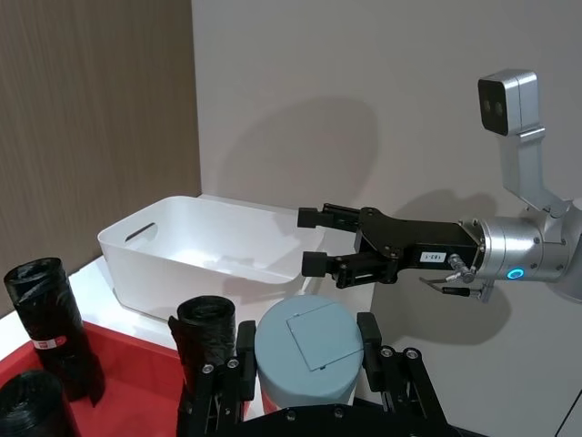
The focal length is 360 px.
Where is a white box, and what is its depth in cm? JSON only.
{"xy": [185, 248], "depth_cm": 67.0}
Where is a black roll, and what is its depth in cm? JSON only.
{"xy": [37, 286], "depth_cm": 32.3}
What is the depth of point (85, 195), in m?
0.608
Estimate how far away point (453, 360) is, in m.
0.924
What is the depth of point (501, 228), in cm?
29.4
